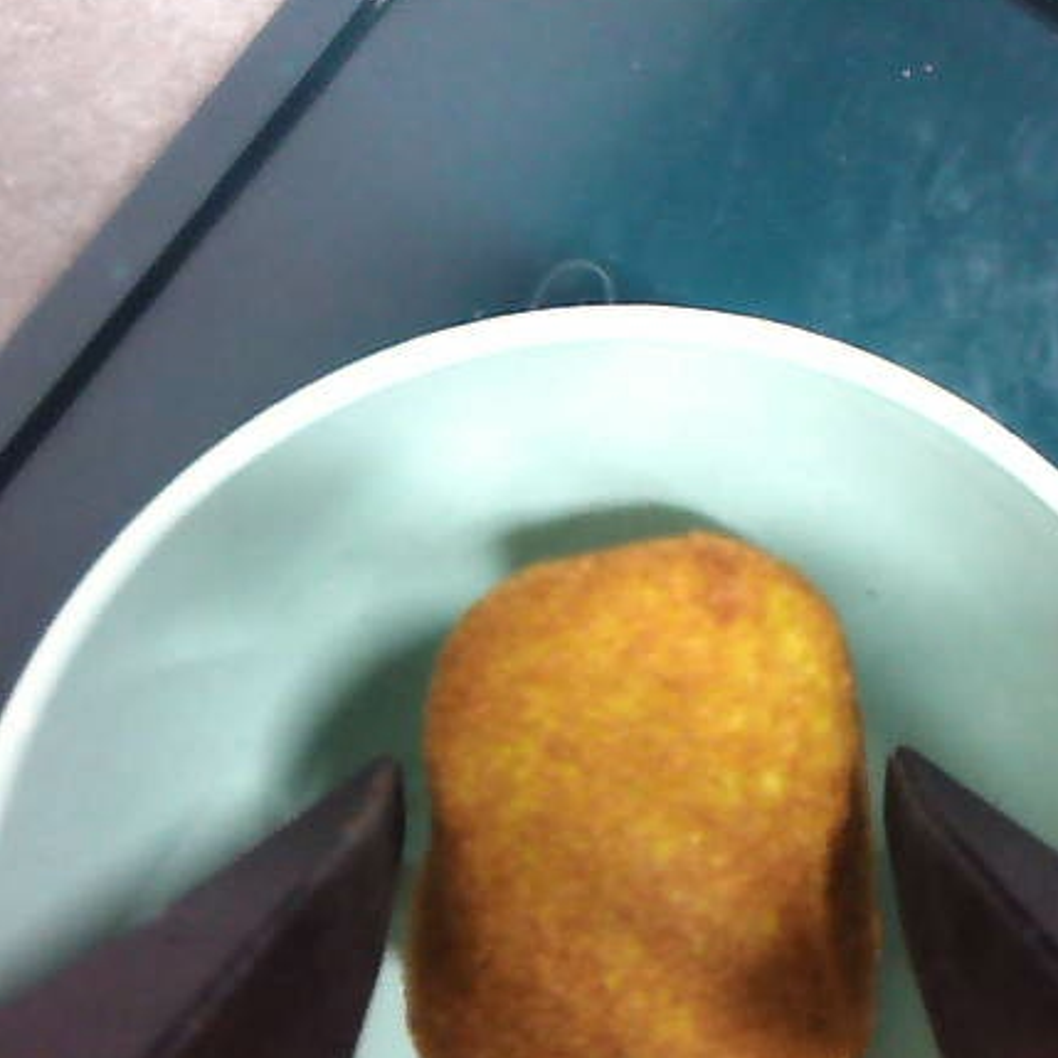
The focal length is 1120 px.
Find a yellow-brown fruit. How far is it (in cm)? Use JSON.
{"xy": [642, 911], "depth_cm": 11.4}
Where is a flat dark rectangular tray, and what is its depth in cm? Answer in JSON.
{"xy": [827, 146], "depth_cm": 18.0}
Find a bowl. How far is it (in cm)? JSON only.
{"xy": [161, 639], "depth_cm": 11.4}
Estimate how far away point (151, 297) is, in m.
0.171
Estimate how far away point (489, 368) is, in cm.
11.4
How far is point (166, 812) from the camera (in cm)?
12.5
